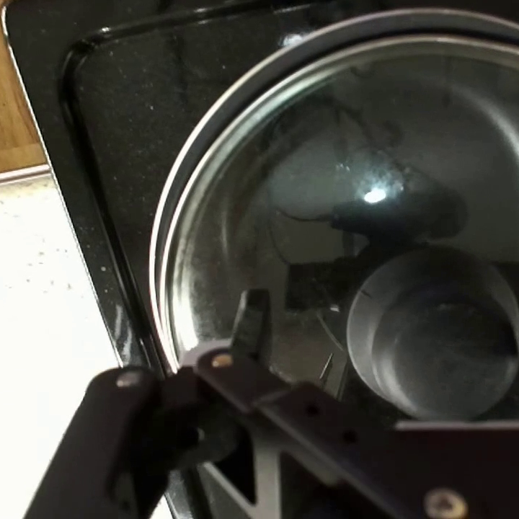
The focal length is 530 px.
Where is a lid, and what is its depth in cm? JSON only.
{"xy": [434, 143], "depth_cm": 25.7}
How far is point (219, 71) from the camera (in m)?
0.265
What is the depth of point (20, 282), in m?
0.348
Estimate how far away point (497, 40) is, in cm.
17.3
